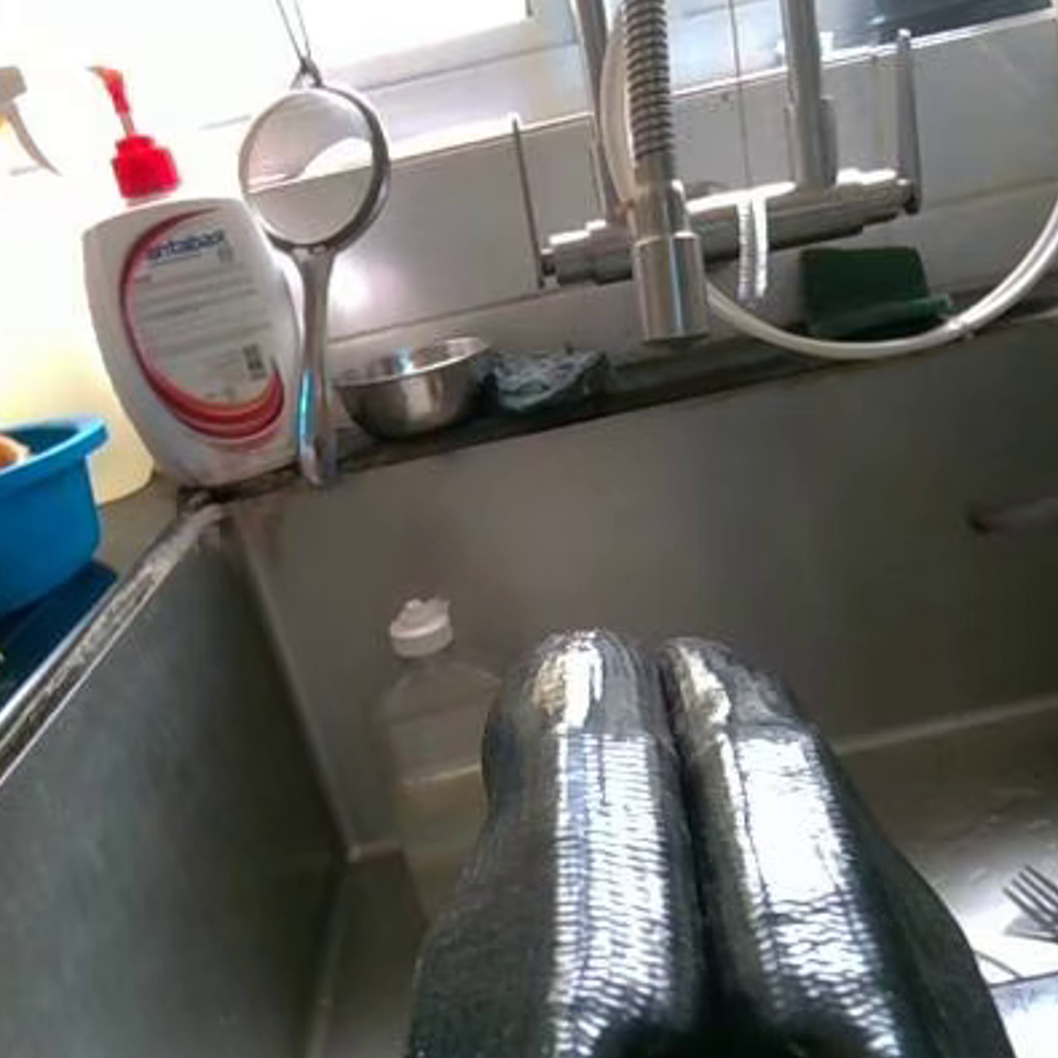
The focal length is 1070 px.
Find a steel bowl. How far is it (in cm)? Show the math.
Location: (411, 392)
Edge pixels: (347, 409), (490, 371)
Size in pixels = sqrt((490 - 347)**2 + (409 - 371)**2) = 148 px
Physical size ~ 7.4 cm
Distance from the camera = focal length * physical size / size in pixels = 1070 * 7.4 / 148 = 53.5 cm
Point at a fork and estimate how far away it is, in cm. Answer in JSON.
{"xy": [1048, 906], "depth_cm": 48.5}
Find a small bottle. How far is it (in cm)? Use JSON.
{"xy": [435, 708], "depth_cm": 51.3}
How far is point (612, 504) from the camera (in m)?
0.560
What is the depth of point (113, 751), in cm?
36.6
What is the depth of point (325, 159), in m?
0.532
